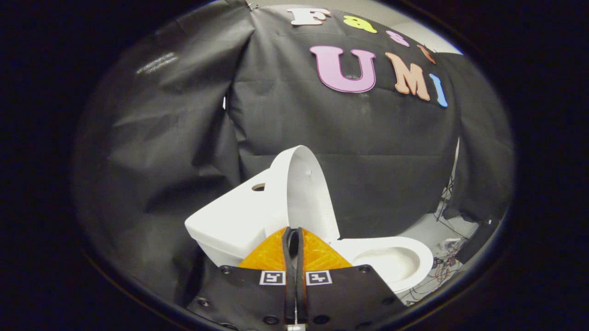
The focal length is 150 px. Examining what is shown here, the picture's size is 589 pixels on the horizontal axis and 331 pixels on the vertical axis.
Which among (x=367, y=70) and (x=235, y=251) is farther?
(x=367, y=70)

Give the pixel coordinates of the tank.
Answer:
(235,220)

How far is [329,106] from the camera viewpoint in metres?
0.564

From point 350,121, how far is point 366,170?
0.265 metres

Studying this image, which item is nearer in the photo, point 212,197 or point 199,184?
point 199,184

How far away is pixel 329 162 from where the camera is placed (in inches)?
24.69

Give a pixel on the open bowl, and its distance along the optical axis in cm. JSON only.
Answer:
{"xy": [391, 261], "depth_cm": 36.5}

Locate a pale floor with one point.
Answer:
(433,232)

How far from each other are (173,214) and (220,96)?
0.446m

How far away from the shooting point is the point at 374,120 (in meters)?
0.578

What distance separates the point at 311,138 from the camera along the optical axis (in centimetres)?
59.9

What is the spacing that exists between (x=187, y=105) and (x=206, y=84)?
0.394 feet

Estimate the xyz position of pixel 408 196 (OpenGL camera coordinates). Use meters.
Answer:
(0.632, -0.165, -0.690)

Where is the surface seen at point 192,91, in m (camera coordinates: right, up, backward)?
(-0.320, 0.278, -0.307)

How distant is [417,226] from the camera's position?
2.644 ft

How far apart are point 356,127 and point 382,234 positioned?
0.745 metres

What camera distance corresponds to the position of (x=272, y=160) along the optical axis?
60.4 centimetres

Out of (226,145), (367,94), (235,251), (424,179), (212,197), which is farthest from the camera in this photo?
(424,179)

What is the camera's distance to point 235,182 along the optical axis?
1.584 feet

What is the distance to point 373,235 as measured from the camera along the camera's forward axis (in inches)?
29.79
